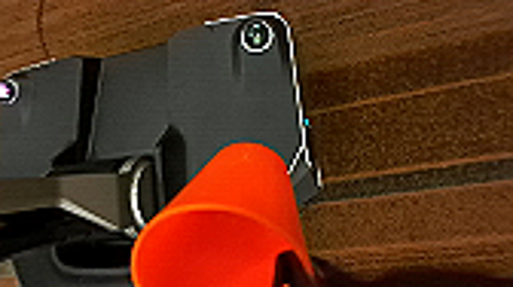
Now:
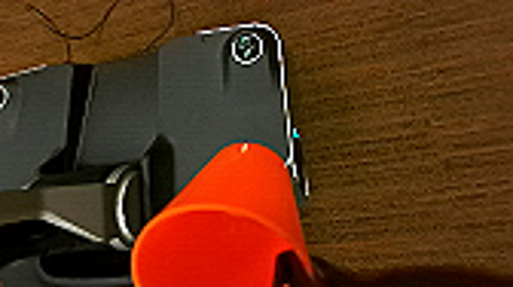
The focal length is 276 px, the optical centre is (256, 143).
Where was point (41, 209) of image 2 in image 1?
[58, 197]
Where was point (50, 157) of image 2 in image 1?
[64, 148]
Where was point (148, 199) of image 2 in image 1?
[161, 190]
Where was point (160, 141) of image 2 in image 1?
[172, 132]
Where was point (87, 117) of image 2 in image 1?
[96, 111]
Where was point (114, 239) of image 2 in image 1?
[129, 227]
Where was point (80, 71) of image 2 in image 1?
[90, 65]
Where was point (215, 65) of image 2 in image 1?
[224, 55]
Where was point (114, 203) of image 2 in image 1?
[128, 193]
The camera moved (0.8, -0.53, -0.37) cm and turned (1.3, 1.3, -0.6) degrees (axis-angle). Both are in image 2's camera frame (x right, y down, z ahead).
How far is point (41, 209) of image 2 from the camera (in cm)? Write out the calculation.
Match in image 1: (58, 197)
Lens distortion: small
Corrected for the turn = (58, 197) rotated by (-1.3, -1.3, 0.6) degrees = (47, 202)
Parallax in y = 202 - 209 = -7 px, too small to triangulate
Estimated depth ~ 30.5 cm
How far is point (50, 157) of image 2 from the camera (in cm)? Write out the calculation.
Match in image 1: (64, 148)
Lens distortion: small
Corrected for the turn = (64, 148) rotated by (-1.3, -1.3, 0.6) degrees = (54, 152)
Parallax in y = 152 - 157 = -5 px, too small to triangulate
Estimated depth ~ 51.8 cm
